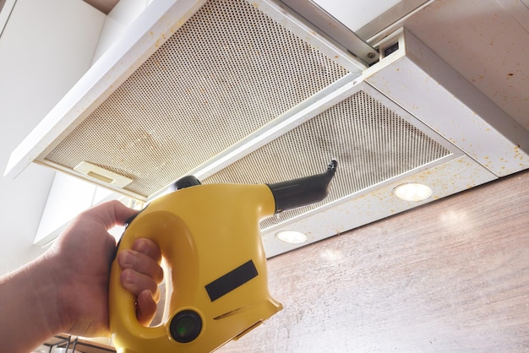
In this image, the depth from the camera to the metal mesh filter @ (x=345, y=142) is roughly 110 centimetres.
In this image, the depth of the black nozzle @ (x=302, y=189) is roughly 102 centimetres.
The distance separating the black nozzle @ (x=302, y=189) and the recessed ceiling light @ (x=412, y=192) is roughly 25 centimetres.
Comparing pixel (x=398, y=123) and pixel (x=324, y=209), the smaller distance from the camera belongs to pixel (x=398, y=123).
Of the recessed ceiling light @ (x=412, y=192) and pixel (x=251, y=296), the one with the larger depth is the recessed ceiling light @ (x=412, y=192).
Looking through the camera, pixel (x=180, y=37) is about 97 centimetres away.
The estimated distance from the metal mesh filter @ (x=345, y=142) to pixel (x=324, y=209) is 19 centimetres.
